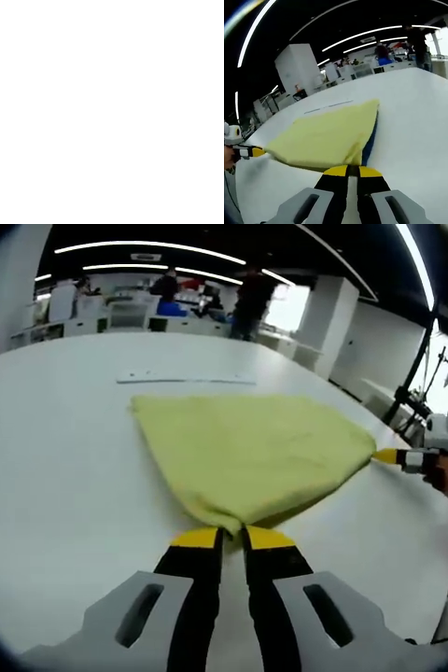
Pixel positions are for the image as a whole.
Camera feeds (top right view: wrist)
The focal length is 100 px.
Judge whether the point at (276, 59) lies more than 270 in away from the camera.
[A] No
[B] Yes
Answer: A
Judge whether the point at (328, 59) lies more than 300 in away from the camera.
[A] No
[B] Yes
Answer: A
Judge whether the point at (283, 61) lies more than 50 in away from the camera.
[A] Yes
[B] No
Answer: A
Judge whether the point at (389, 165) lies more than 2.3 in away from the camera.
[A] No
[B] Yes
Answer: B
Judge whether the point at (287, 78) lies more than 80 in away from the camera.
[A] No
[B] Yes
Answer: B
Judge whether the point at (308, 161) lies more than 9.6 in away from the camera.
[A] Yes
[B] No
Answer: B
